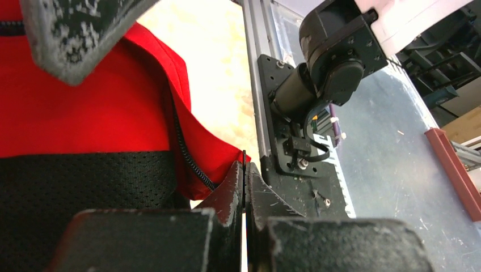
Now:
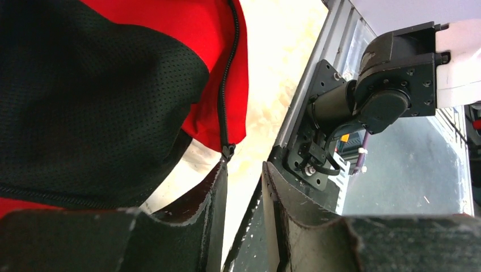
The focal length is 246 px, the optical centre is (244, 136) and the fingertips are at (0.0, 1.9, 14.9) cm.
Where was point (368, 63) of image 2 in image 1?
[309, 47]
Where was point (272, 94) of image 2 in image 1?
[234, 111]
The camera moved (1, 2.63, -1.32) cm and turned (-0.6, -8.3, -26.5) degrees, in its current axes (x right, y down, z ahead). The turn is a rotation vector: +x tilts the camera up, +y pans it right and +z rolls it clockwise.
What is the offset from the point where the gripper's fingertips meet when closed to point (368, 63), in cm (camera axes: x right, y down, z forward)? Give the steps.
Match in image 1: (309, 47)
Lens distortion: small
With the camera's turn undone = (309, 47) rotated by (0.6, 8.3, 26.5) degrees = (385, 88)
Disparity in y = 88 − 63 = 25 px
Pixels from centre = 88 − 136 = -48 px
Depth = (focal length × move down − pixels from centre × move ahead) / disparity = (246 × 2.63 − (-48) × (-1.32)) / 25 = (646.98 − 63.36) / 25 = 583.62 / 25 = 23.3 cm
Right of the camera = (x − centre x) × depth / focal length = (368 − 244) × 23.3 / 246 = 11.7 cm
Down from the camera = (y − centre y) × depth / focal length = (63 − 136) × 23.3 / 246 = -6.9 cm
From the fingertips = (right, down, depth) − fingertips = (11.7, -6.9, 23.3) − (0.0, 1.9, 14.9) = (11.7, -8.8, 8.4) cm
Would closing now pinch that exact spot? no
